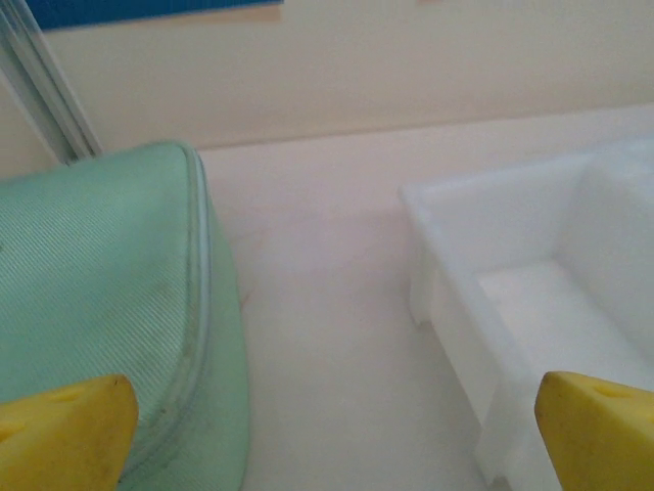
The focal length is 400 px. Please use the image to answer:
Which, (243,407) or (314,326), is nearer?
(243,407)

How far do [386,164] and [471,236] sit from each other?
16.1cm

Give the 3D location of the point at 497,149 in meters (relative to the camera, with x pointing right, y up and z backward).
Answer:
(0.162, 0.091, -0.383)

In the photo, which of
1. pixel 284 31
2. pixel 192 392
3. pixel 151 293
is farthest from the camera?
pixel 284 31

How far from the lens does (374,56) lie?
1.378 ft

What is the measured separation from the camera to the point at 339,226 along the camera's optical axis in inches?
12.79

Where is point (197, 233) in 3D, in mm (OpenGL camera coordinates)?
(-64, 6, -198)

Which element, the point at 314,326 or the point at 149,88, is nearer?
the point at 314,326

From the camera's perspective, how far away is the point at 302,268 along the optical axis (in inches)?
11.59

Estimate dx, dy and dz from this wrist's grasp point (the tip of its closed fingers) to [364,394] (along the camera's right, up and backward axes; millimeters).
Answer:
(18, -46, -124)

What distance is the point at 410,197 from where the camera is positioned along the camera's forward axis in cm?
21.4

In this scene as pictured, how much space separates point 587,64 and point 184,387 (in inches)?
19.36

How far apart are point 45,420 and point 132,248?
0.452 ft

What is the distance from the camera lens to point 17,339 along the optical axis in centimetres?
16.2

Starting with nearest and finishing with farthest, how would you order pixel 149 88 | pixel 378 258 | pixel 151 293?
pixel 151 293 → pixel 378 258 → pixel 149 88

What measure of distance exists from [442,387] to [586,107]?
0.40m

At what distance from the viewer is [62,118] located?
447 mm

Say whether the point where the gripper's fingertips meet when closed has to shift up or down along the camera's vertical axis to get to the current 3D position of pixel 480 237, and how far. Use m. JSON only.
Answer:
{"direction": "up", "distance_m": 0.039}

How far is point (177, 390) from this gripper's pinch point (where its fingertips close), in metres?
0.07

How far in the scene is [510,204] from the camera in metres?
0.23

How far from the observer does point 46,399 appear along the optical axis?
0.08 meters

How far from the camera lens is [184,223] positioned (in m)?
0.20

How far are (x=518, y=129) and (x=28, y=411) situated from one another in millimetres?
443

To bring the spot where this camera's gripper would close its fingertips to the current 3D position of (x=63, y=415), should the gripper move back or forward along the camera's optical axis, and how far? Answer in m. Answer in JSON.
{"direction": "back", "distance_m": 0.022}

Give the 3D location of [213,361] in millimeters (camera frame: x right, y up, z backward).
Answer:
(-48, -49, -169)

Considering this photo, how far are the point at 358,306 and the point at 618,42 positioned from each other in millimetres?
396

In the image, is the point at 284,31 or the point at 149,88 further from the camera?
the point at 149,88
